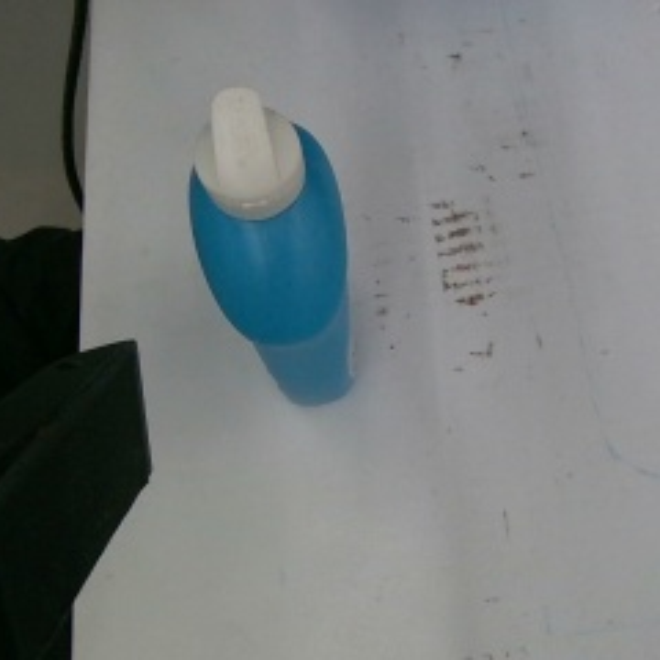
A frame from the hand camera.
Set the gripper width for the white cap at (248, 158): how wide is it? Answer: 3.1 cm
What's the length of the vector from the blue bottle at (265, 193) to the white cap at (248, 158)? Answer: 1.1 cm
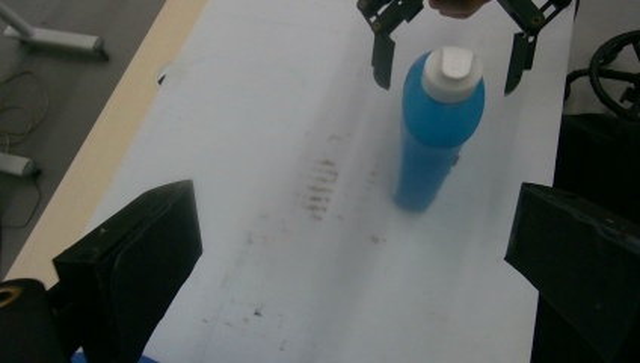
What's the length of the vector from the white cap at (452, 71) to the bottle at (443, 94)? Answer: 1.5 cm
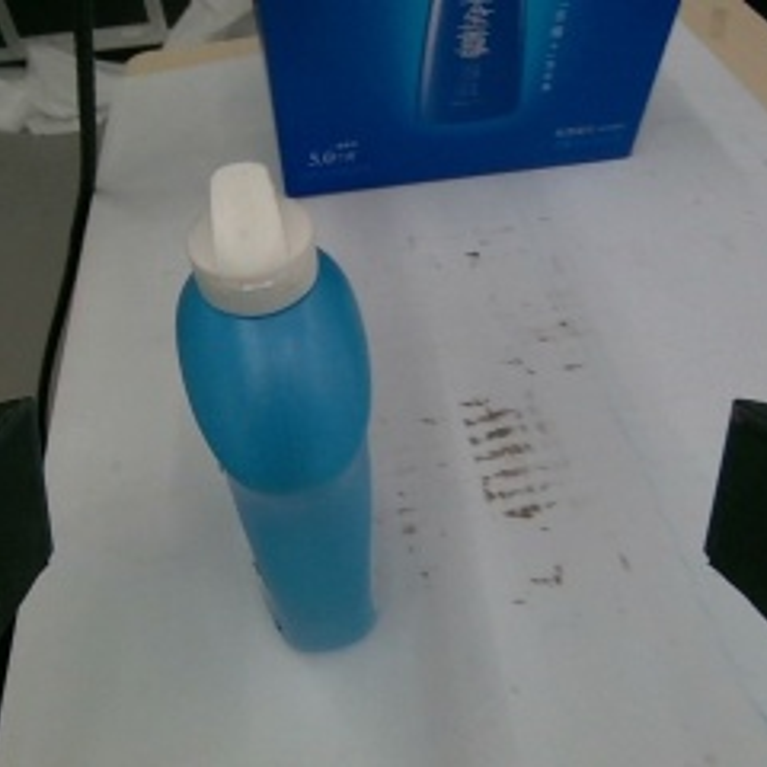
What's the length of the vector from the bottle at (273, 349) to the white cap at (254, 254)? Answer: 2.5 cm
